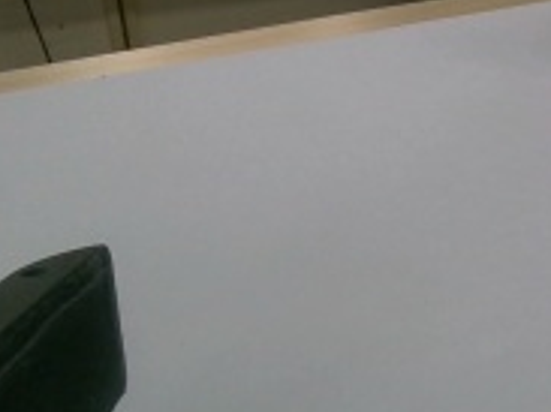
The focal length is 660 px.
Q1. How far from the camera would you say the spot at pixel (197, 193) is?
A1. Around 316 millimeters

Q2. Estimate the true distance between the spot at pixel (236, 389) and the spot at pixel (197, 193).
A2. Around 122 millimeters

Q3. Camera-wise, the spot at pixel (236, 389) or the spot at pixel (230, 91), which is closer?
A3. The spot at pixel (236, 389)

